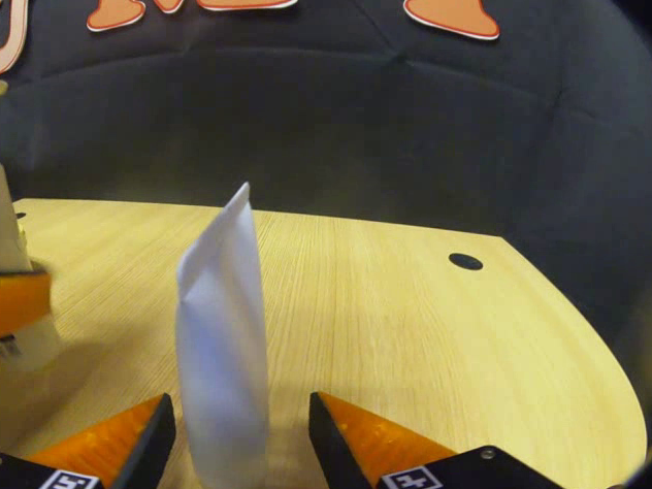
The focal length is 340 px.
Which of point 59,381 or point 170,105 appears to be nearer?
point 59,381

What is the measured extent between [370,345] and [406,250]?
9.50 inches

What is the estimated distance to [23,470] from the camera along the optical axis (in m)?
0.044

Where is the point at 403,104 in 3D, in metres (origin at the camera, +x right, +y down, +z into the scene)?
(0.136, -0.246, 0.488)

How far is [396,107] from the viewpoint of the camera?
0.492 m

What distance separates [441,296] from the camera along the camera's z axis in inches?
15.29

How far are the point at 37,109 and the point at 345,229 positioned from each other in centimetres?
66.4

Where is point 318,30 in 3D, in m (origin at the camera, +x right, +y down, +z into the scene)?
(0.018, -0.361, 0.417)

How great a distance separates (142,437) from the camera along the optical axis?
0.305 ft

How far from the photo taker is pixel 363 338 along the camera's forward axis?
29.9 cm

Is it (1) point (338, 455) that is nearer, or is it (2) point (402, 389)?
(1) point (338, 455)

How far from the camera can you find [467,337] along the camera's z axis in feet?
1.046

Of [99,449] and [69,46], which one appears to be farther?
[69,46]

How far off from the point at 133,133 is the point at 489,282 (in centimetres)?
63.4

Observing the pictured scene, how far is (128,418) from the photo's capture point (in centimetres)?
10.5

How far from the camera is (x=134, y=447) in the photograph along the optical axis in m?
0.085

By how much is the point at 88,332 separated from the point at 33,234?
34.2 centimetres
